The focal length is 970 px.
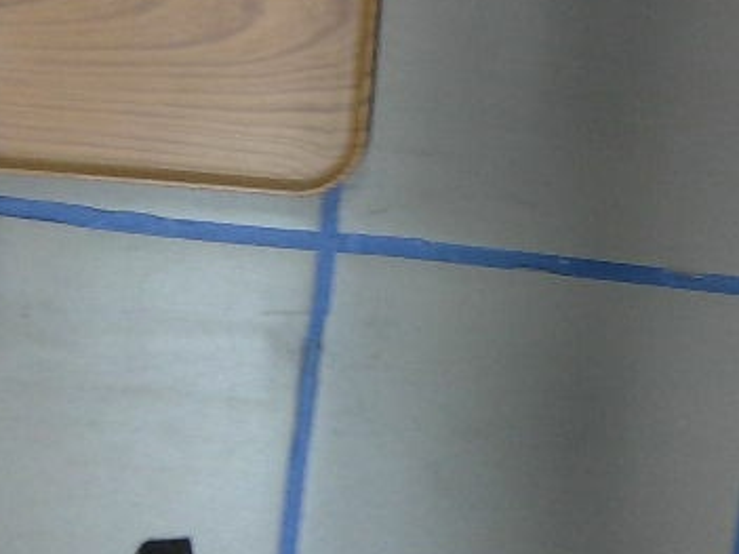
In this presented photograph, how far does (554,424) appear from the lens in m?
0.519

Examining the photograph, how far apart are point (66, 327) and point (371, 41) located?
21.4cm

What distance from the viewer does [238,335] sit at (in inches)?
20.12

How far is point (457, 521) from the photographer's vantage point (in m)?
0.527

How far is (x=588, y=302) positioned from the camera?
1.669 ft

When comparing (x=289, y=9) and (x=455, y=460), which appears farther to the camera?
(x=455, y=460)

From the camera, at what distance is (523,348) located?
1.681 ft

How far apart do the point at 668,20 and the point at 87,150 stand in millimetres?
304

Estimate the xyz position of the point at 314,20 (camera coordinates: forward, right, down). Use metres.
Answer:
(0.484, -0.028, -0.129)

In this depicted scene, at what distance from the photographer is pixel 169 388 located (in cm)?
51.5

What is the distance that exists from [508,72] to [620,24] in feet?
0.206

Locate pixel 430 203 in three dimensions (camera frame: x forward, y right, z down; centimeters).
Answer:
(50.1, 3.2, -3.8)

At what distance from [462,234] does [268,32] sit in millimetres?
143

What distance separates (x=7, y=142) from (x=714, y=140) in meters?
0.362

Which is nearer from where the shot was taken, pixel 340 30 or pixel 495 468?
pixel 340 30

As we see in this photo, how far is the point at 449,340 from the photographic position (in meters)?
0.512

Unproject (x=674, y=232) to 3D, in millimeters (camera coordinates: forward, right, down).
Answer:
(503, 160, -23)

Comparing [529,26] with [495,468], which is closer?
[529,26]

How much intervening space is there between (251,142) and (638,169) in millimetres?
200

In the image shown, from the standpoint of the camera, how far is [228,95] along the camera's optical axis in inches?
19.29

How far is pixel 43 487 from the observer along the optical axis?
52.3 centimetres
